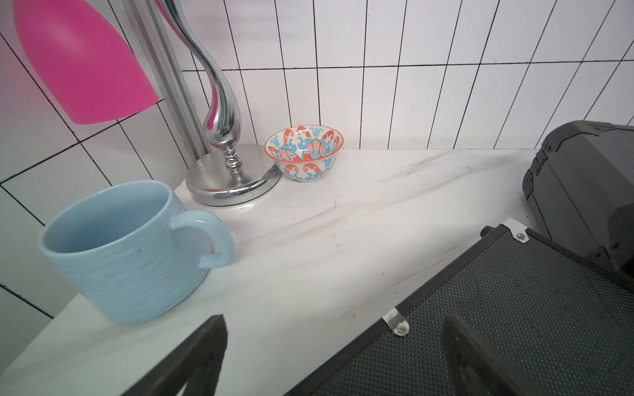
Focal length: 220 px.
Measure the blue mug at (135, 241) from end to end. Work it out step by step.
True span ≈ 12.1 cm
Edges: (96, 193), (182, 300)
Span in pixels = √((182 − 96)² + (300 − 193)²) = 137 px
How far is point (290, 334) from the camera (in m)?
0.185
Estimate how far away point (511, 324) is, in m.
0.127
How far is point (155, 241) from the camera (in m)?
0.177
